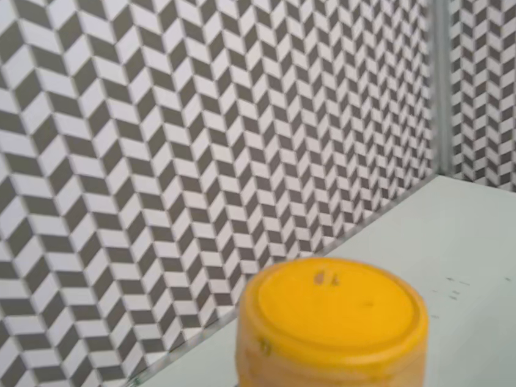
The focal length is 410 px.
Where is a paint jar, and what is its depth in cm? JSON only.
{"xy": [331, 339], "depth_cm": 6.7}
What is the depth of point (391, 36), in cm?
65.7
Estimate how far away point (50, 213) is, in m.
0.393
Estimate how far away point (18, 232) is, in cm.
37.9
